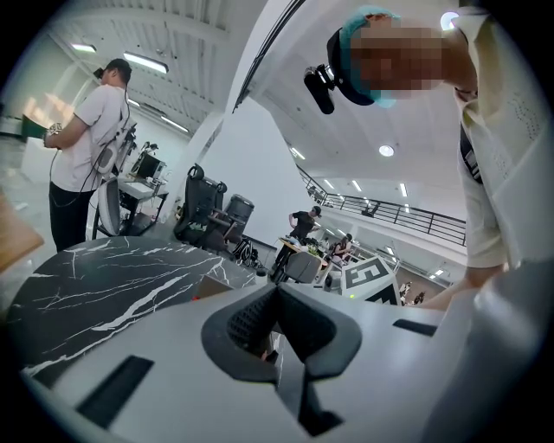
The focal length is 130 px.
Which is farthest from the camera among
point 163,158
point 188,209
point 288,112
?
point 288,112

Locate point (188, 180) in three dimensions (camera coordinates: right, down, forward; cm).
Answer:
(-84.4, -37.8, 108.5)

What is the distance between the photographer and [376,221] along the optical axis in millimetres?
4646

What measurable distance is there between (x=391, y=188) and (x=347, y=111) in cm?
459.6

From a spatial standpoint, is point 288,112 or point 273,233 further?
point 288,112

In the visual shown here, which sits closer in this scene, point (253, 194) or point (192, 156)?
point (192, 156)

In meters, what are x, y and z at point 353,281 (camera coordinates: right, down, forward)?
(0.098, 0.079, 0.145)

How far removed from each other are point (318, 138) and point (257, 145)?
432.8 cm

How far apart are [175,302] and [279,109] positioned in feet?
25.357

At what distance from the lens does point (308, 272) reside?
165.6cm

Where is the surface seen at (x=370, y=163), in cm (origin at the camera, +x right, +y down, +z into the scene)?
(483.6, -288.2, 558.9)

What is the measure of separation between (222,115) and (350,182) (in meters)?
7.241

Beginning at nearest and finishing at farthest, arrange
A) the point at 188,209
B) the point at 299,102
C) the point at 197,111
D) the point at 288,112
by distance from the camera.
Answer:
the point at 188,209
the point at 197,111
the point at 299,102
the point at 288,112

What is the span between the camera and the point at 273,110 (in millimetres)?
5589

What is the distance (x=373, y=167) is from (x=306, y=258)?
6968mm

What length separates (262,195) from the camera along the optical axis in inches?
153.79

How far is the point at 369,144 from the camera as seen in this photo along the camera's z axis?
4.723m

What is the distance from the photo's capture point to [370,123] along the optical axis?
3817mm

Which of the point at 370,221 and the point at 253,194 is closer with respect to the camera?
the point at 253,194

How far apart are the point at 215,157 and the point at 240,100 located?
1987mm

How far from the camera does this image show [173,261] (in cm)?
37.4

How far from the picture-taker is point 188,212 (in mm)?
1188

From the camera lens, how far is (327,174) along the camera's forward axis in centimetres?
799.9
